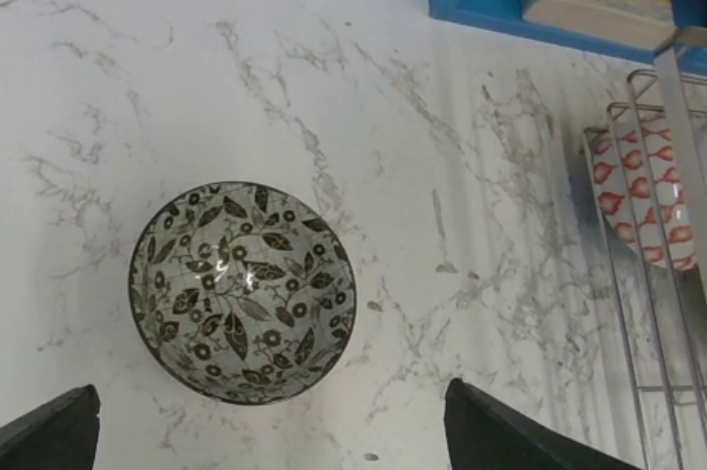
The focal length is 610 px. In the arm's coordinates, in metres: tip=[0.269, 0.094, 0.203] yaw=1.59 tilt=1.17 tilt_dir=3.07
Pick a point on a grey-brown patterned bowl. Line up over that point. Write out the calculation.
Grey-brown patterned bowl: at (242, 286)
Where the gripper would land: (194, 452)
Offset right in the image ≈ 0.024 m
Offset up in the image ≈ 0.095 m
Image right, in the arm's axes = (cos(yaw), sin(yaw)) = (cos(1.59), sin(1.59)) = (-0.019, 1.000)
Image up, in the arm's axes = (-sin(yaw), cos(yaw)) = (-1.000, -0.019)
Move = offset right * image right + offset up * image up = 0.024 * (-0.019, 1.000) + 0.095 * (-1.000, -0.019) = (-0.095, 0.022) m
Goal = tip + move = (0.269, 0.094) + (-0.095, 0.022) = (0.174, 0.116) m
Distance to move = sqrt((-0.095)^2 + 0.022^2) = 0.098 m
Already lined up (within 0.02 m)? 0.098 >= 0.02, so no
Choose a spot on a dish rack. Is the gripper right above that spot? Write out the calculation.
Dish rack: at (683, 352)
Where the gripper would land: (194, 452)
Offset right in the image ≈ 0.363 m
Offset up in the image ≈ 0.079 m
Image right, in the arm's axes = (cos(yaw), sin(yaw)) = (cos(1.59), sin(1.59)) = (-0.019, 1.000)
Image up, in the arm's axes = (-sin(yaw), cos(yaw)) = (-1.000, -0.019)
Move = offset right * image right + offset up * image up = 0.363 * (-0.019, 1.000) + 0.079 * (-1.000, -0.019) = (-0.086, 0.361) m
Goal = tip + move = (0.269, 0.094) + (-0.086, 0.361) = (0.183, 0.455) m
Distance to move = sqrt((-0.086)^2 + 0.361^2) = 0.371 m
Lined up (within 0.02 m)? 0.371 >= 0.02, so no
